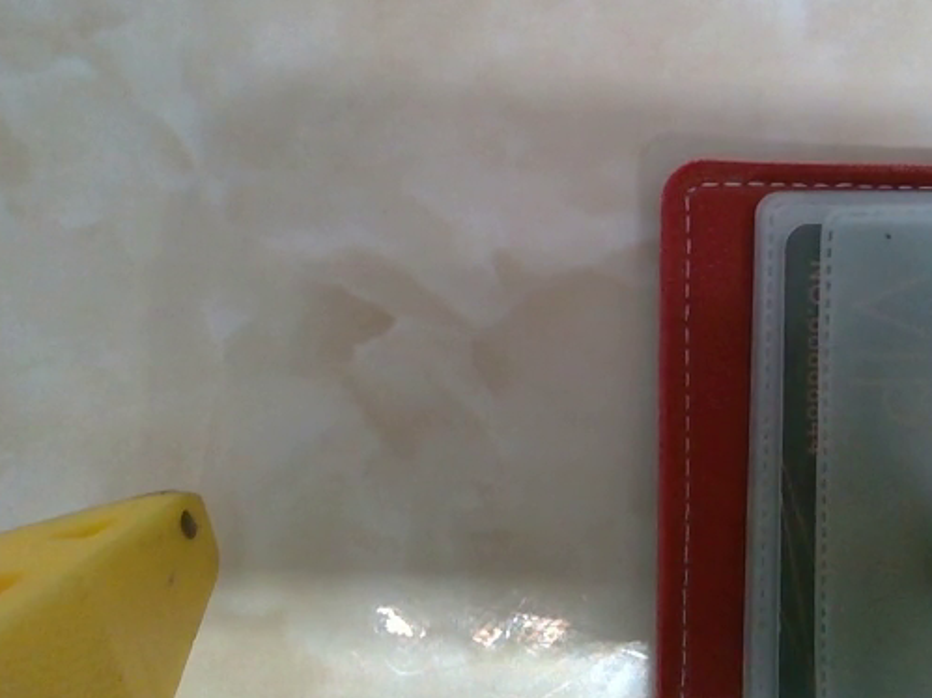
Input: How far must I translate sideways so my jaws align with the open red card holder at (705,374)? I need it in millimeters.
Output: Right: 18 mm.
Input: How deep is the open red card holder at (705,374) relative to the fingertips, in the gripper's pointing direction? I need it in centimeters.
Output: ~1.6 cm.
